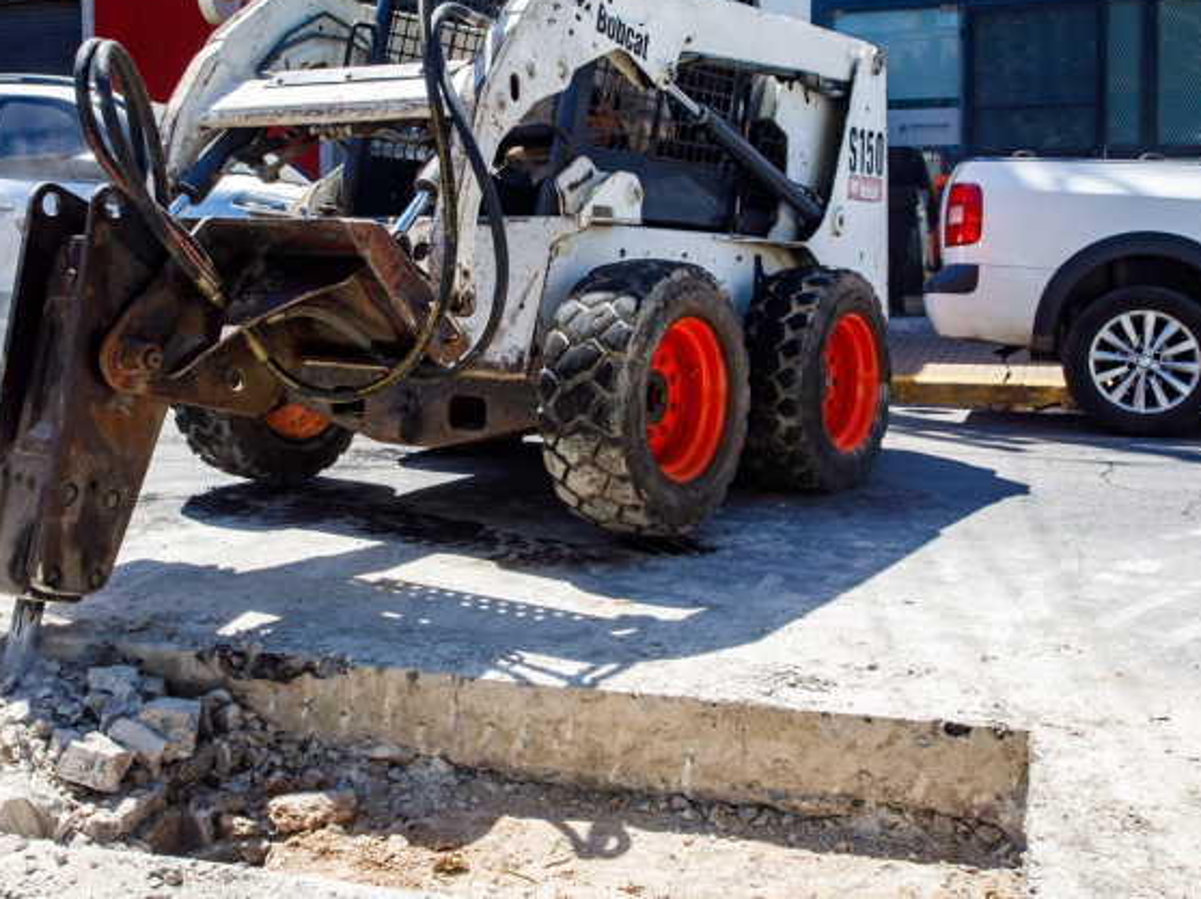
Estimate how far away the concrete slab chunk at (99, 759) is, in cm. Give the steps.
Edges: (61, 753), (121, 784)
Actual span ≈ 15.6 cm
Span in pixels = sqrt((121 - 61)^2 + (784 - 753)^2) = 68 px
Focal length ≈ 1540 px
Distance = focal length * actual span / span in pixels = 1540 * 15.6 / 68 = 353.3 cm
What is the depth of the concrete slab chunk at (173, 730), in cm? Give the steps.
Edges: (169, 696), (169, 762)
Actual span ≈ 16.2 cm
Span in pixels = 762 - 696 = 66 px
Distance = focal length * actual span / span in pixels = 1540 * 16.2 / 66 = 378.0 cm
